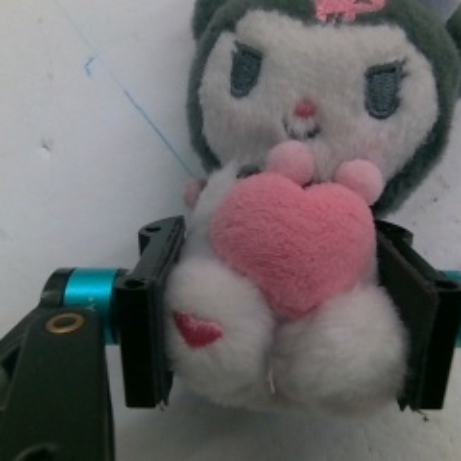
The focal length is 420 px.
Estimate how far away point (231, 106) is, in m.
0.091
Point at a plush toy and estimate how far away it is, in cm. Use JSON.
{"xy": [331, 79], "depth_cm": 8.6}
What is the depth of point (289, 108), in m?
0.080
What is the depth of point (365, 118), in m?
0.086
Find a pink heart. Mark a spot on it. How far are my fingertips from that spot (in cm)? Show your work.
Where the fingertips would meet: pixel (266, 258), depth ≈ 11.4 cm
Pink heart: pixel (291, 233), depth ≈ 6.5 cm
Ahead = object depth - fingertip depth = 6.5 - 11.4 = -4.9 cm
Right of the fingertips ≈ 0.0 cm
Down from the fingertips ≈ -0.7 cm
Total distance = sqrt(ahead^2 + right^2 + down^2) = sqrt((-4.9)^2 + 0.0^2 + (-0.7)^2) = 4.9 cm
